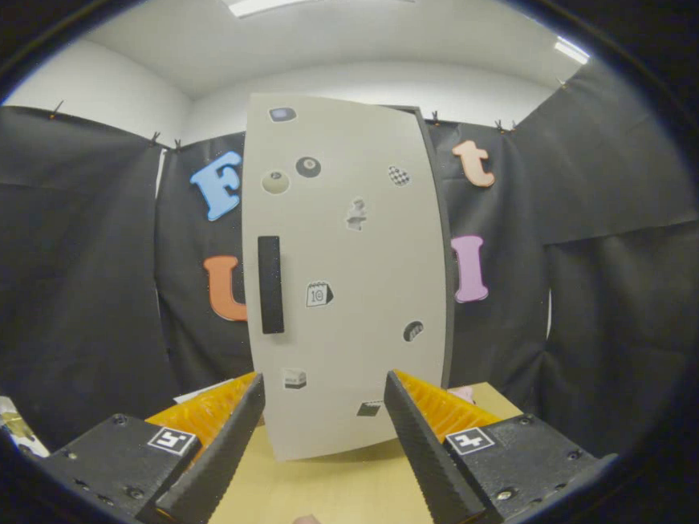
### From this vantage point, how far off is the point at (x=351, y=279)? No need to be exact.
approx. 41 cm

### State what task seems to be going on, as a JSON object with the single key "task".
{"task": "possibly approaching a pale door-like panel to open it by its dark handle"}

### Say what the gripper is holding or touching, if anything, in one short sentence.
The gripper's fingers are open and don't appear to be holding anything.

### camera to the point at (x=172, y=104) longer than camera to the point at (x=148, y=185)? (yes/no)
yes

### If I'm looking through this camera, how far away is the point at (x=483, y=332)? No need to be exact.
approx. 103 cm

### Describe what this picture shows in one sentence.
A fisheye view past two black and orange gripper fingers shows a pale grey door-like panel with a dark vertical handle and various stickers, standing on a light wooden surface in front of black curtains decorated with colourful letters.

